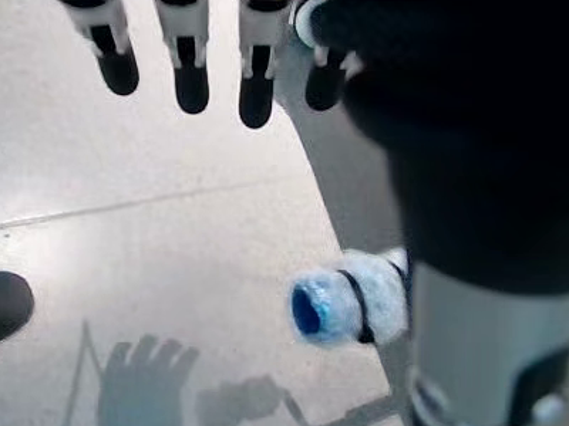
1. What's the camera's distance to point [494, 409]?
It's roughly 10.8 cm from the lens.
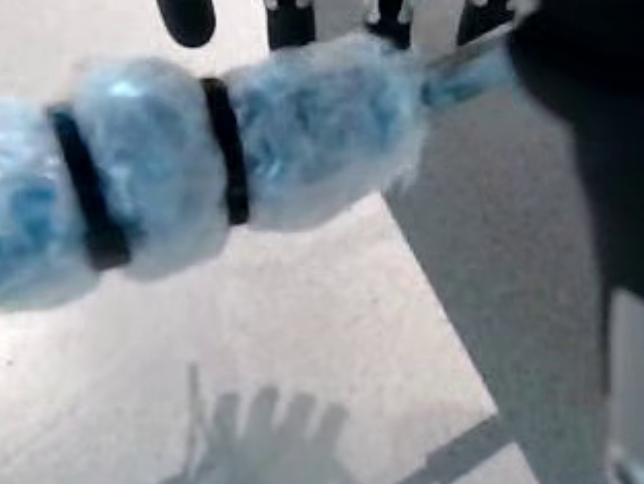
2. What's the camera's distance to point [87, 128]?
It's roughly 10.8 cm from the lens.
